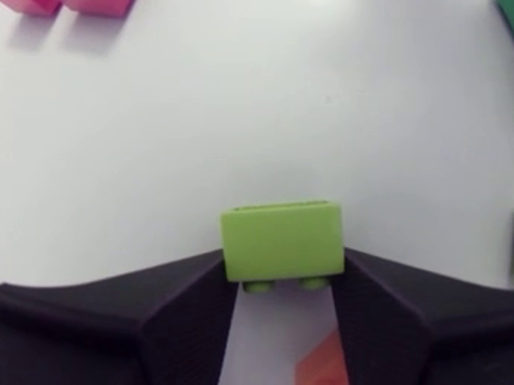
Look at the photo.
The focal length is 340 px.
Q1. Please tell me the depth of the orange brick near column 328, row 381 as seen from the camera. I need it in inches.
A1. 3.6 in.

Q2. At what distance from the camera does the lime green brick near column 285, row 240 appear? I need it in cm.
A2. 8.5 cm.

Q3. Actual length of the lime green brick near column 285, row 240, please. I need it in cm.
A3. 3.1 cm.

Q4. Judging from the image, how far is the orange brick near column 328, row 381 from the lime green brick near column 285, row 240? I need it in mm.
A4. 52 mm.

